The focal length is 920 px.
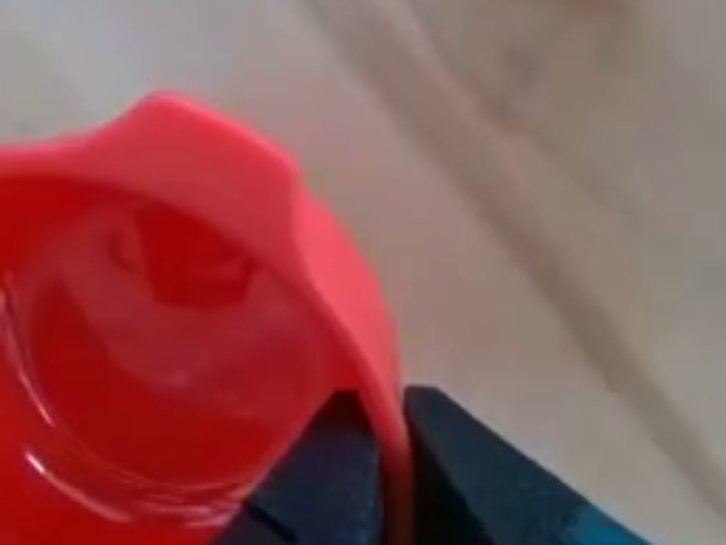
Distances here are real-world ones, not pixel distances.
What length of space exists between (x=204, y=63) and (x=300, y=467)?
0.248ft

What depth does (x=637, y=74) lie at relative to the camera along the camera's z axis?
0.128 metres

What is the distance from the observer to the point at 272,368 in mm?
131

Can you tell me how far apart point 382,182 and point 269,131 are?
19 millimetres

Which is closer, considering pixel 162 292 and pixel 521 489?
pixel 521 489

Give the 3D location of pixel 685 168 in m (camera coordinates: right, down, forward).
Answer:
(0.044, -0.015, 0.130)

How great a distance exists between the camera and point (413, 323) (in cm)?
14.2

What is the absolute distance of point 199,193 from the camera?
3.74 inches

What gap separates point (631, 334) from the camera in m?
0.137

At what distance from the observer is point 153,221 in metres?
0.126

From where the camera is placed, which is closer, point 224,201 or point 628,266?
point 224,201

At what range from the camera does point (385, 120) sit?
0.135m

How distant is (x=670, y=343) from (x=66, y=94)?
9.9 centimetres

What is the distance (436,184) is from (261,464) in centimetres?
4.8

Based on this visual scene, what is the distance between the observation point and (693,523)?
0.143 m

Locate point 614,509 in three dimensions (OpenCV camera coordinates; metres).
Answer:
(0.039, 0.037, 0.144)

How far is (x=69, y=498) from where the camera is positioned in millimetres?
129

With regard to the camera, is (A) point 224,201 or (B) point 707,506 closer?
(A) point 224,201

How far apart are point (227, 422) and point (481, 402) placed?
40 millimetres

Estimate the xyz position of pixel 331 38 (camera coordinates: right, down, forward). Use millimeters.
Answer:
(-5, -34, 133)

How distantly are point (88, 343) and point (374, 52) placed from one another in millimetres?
59
